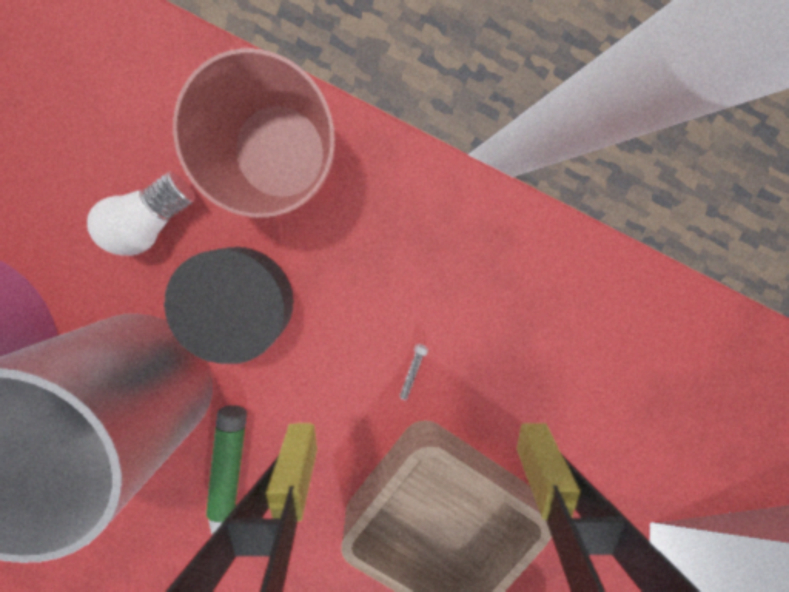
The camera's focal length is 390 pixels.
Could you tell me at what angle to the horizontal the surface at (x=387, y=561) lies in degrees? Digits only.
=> 90
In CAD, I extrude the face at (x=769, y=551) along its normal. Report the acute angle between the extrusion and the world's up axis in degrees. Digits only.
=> 23
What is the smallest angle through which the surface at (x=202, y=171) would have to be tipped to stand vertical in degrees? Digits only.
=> 8
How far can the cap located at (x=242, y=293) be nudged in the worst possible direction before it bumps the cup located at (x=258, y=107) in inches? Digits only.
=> 0.9
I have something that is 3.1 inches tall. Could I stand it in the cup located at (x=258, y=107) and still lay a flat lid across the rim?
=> no
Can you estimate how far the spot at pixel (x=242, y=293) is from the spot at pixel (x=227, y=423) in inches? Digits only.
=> 2.9
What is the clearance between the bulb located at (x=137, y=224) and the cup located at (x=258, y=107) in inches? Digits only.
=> 0.7
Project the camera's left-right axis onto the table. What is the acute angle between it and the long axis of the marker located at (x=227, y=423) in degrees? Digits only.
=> 79
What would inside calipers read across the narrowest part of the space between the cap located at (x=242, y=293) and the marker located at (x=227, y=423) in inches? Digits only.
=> 1.3
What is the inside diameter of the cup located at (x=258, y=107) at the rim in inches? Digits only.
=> 2.4
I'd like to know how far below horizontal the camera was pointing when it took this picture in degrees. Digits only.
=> 79
